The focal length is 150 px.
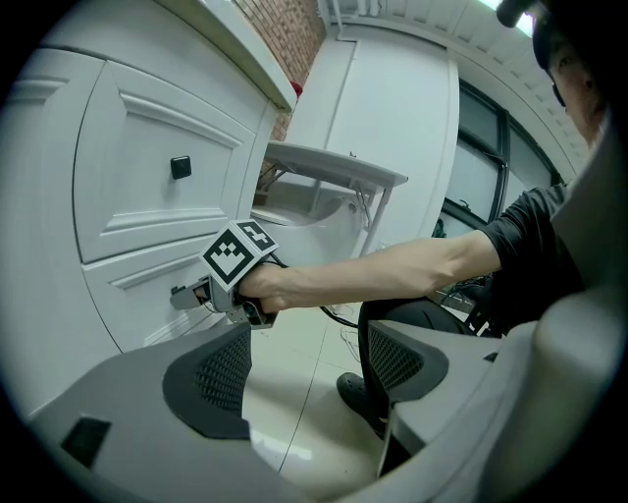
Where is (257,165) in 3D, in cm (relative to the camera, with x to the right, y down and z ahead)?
(-12.8, -19.6, 30.3)

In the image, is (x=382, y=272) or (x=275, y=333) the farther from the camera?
(x=275, y=333)

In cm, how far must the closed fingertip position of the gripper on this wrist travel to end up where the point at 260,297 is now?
11.9

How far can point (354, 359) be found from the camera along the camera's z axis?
0.52 meters

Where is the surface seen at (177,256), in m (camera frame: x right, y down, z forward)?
(-0.228, 0.011, 0.197)

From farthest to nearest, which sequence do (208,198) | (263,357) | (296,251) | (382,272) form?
1. (296,251)
2. (263,357)
3. (208,198)
4. (382,272)

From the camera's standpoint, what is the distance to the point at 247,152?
25.9cm

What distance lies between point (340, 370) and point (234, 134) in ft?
2.42

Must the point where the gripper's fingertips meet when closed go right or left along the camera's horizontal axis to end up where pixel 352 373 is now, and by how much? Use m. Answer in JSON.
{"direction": "right", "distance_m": 0.131}

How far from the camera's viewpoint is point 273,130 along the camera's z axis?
2.889ft

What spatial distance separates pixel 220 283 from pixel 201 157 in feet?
0.65

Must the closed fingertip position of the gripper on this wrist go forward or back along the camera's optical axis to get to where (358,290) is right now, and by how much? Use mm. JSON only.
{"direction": "forward", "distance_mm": 85}

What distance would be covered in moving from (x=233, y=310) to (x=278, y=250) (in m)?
0.45

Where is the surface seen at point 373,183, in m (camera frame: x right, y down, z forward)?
(0.253, -0.285, 0.570)

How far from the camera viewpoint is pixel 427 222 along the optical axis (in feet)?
3.07

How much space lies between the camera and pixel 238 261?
0.17 meters

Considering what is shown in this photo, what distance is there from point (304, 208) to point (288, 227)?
22.44 inches

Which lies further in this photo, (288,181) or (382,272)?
(288,181)

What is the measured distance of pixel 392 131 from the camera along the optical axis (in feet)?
2.80

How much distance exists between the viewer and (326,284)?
19.6cm

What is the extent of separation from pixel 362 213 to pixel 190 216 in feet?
2.22

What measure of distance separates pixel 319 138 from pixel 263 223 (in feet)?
2.97

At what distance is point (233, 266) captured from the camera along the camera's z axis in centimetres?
17.1

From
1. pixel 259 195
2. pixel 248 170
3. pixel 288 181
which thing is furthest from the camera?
pixel 288 181

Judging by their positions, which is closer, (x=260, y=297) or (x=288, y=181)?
(x=260, y=297)

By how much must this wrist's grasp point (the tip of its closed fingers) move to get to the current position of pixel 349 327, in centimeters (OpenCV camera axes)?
(17.9, 34.2, 58.9)

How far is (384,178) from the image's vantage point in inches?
19.69
